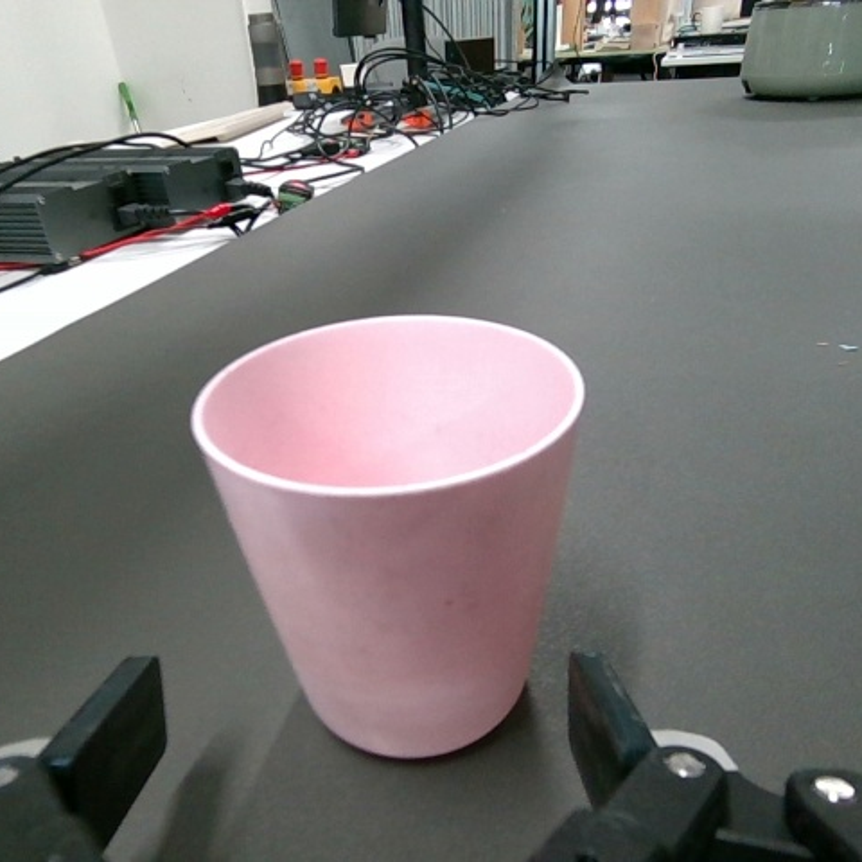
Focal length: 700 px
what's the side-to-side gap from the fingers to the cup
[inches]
right: 0.3 inches
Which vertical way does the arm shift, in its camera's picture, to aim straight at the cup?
up
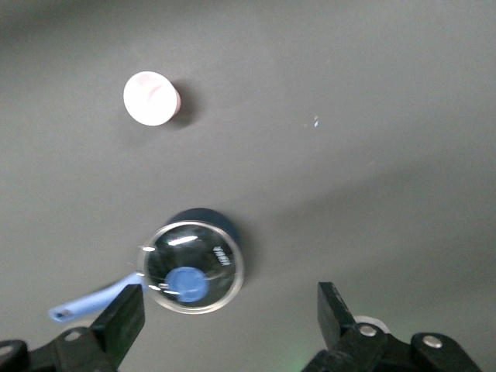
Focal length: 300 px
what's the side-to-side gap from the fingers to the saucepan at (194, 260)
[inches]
left: 3.3 inches
